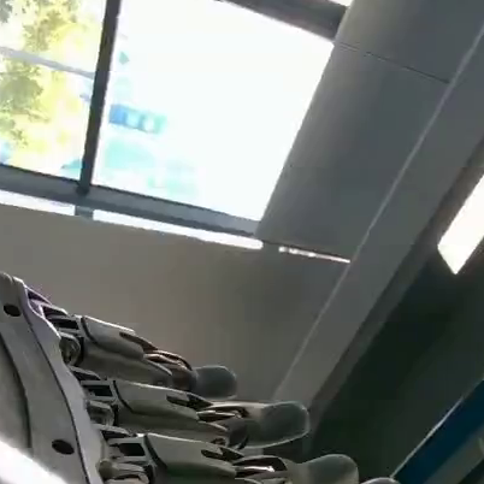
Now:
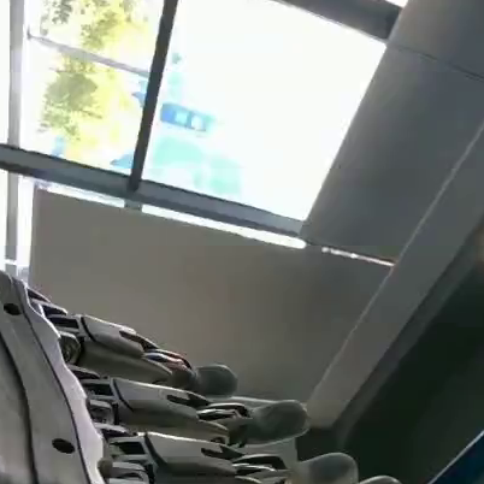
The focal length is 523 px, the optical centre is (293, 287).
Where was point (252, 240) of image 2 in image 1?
[208, 242]
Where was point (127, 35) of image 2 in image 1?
[72, 35]
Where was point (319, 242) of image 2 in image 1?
[276, 242]
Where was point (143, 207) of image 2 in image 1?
[94, 213]
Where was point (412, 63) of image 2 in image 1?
[359, 61]
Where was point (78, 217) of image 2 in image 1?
[27, 225]
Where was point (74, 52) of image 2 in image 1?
[15, 54]
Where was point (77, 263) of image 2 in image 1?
[28, 272]
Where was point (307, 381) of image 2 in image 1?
[270, 379]
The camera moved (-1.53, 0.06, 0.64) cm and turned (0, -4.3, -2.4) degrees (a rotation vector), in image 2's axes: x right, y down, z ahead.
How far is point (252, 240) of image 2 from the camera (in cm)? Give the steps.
Match in image 1: (208, 242)
Lens distortion: small
Corrected for the turn = (208, 242) rotated by (0, 4.3, 2.4) degrees = (250, 240)
Parallax in x = 250 - 252 = -2 px, too small to triangulate
Depth ≈ 361.3 cm
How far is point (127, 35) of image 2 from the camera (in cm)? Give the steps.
Match in image 1: (72, 35)
Lens distortion: small
Corrected for the turn = (72, 35) rotated by (0, 4.3, 2.4) degrees = (127, 34)
Parallax in y = 34 - 35 = -1 px, too small to triangulate
Depth ≈ 282.0 cm
